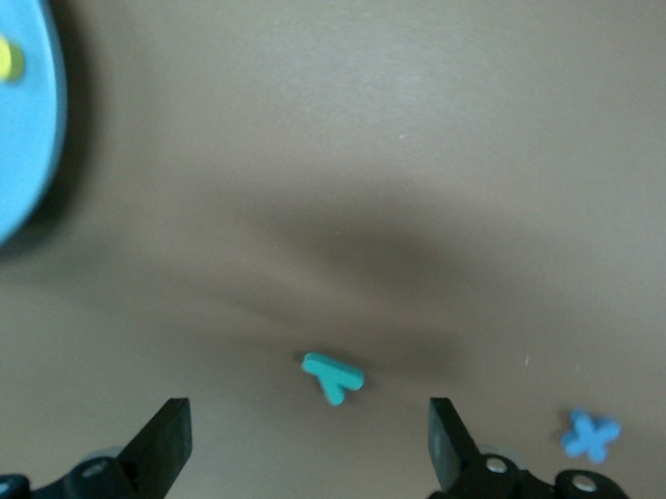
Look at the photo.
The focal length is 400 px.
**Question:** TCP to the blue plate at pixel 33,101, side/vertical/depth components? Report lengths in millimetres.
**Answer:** 136 mm to the left, then 133 mm up, then 41 mm forward

